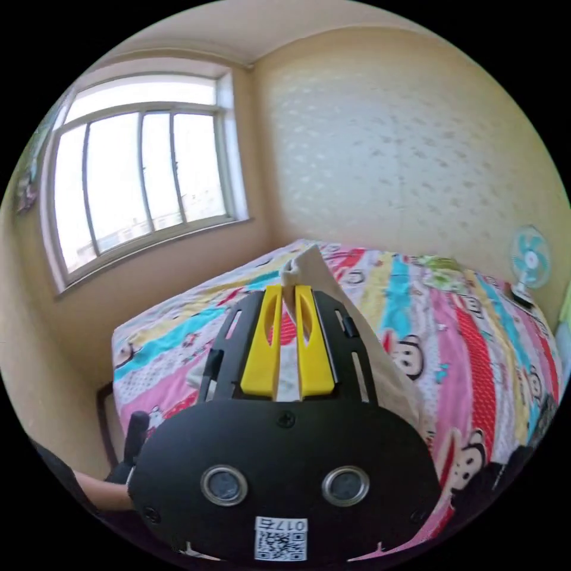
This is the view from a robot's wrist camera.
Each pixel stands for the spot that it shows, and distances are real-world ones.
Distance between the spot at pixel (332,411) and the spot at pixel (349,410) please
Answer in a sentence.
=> The distance of the spot at pixel (332,411) from the spot at pixel (349,410) is about 0.6 centimetres.
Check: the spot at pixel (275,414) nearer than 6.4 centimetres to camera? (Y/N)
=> Y
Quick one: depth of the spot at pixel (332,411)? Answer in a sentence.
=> In camera coordinates, the spot at pixel (332,411) has a depth of 4.6 centimetres.
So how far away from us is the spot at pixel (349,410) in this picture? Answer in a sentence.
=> The spot at pixel (349,410) is at a depth of 4.6 centimetres.
